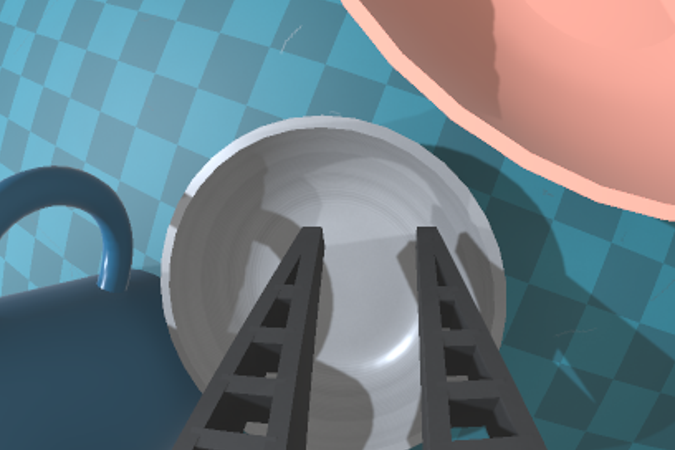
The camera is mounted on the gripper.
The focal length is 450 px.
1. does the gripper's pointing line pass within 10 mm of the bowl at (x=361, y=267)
No.
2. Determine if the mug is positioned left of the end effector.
Yes.
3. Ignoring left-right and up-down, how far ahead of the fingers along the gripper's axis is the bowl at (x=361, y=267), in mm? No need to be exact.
12
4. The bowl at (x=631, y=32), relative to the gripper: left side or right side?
right
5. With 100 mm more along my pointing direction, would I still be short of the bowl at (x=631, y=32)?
No.
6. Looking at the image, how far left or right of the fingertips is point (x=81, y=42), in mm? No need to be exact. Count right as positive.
-122
